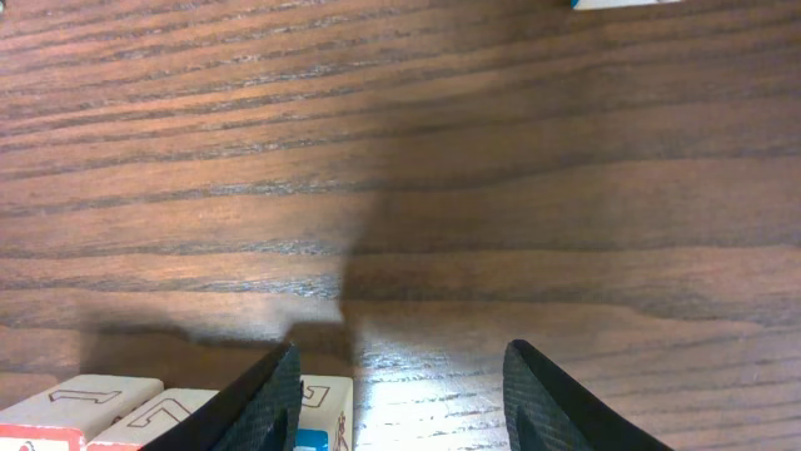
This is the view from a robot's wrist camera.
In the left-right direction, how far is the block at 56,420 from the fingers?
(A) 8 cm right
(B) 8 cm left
B

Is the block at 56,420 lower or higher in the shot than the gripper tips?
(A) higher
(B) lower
B

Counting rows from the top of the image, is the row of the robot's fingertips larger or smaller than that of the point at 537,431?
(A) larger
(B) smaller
B

